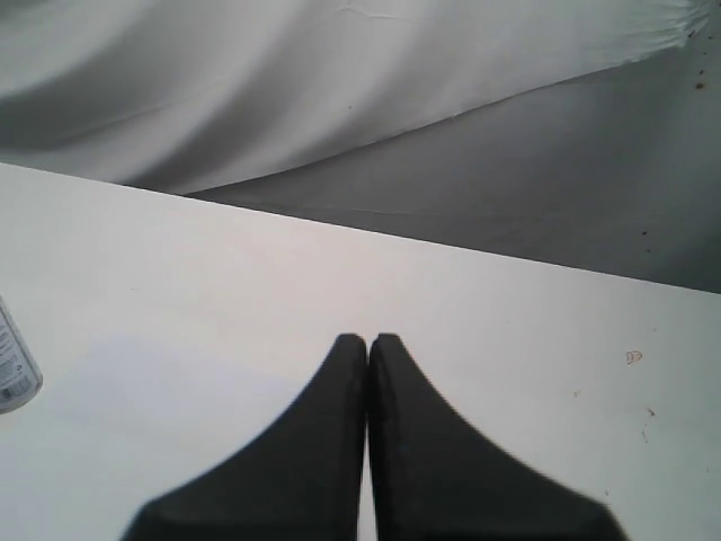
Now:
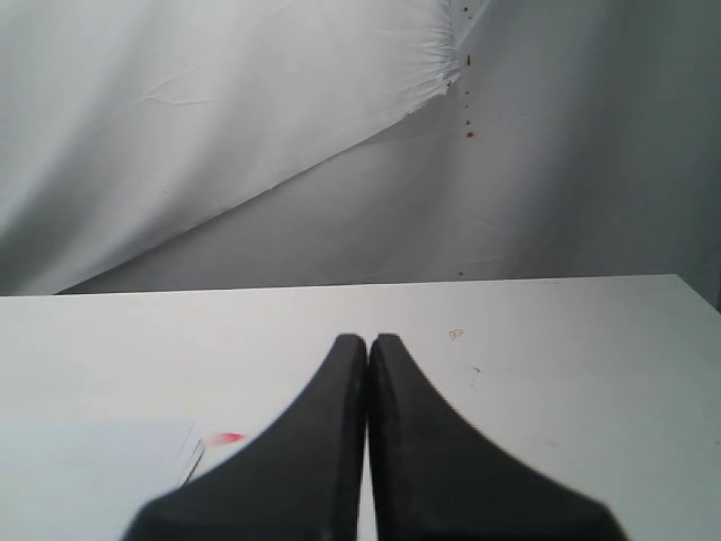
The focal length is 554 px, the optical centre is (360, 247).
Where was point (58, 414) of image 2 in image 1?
[255, 355]
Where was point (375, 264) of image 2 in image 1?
[550, 208]
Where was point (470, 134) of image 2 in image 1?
[699, 85]
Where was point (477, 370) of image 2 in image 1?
[650, 412]
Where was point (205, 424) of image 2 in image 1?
hidden
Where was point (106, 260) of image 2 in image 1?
[288, 160]
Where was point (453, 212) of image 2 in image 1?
[656, 171]
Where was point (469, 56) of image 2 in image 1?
out of view
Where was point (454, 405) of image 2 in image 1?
[618, 451]
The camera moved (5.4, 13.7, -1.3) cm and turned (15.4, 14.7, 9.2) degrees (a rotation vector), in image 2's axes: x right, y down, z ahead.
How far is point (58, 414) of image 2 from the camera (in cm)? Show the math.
Match in image 1: (255, 355)
Lens distortion: small
Without the rotation = (255, 355) rotated by (-15.4, -14.7, -9.2) degrees = (113, 573)
Shift in y = 573 - 414 = 159 px
Pixels from centre = 573 - 247 = 326 px
Depth = (focal length * move down - pixels from centre * move ahead) / shift = (554 * 13.7 - 326 * (-1.3)) / 159 = (7589.8 - (-423.8)) / 159 = 8013.6 / 159 = 50.4 cm
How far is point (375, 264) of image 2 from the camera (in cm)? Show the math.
Match in image 1: (550, 208)
Lens distortion: small
Without the rotation = (550, 208) rotated by (-15.4, -14.7, -9.2) degrees = (406, 339)
Shift in y = 339 - 264 = 75 px
Pixels from centre = 339 - 247 = 92 px
Depth = (focal length * move down - pixels from centre * move ahead) / shift = (554 * 13.7 - 92 * (-1.3)) / 75 = (7589.8 - (-119.6)) / 75 = 7709.4 / 75 = 102.8 cm
